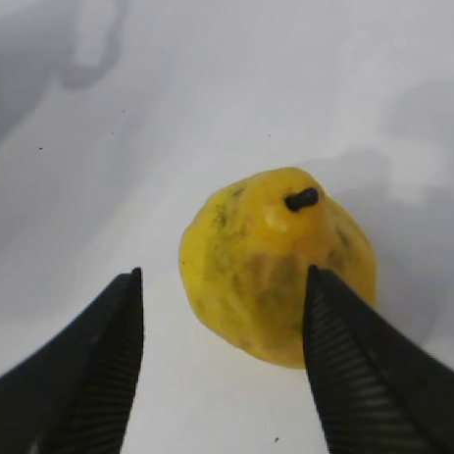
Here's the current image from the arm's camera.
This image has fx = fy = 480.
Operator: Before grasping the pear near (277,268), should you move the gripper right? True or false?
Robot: True.
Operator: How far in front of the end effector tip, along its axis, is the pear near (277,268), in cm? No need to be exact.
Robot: Looks like 2 centimetres.
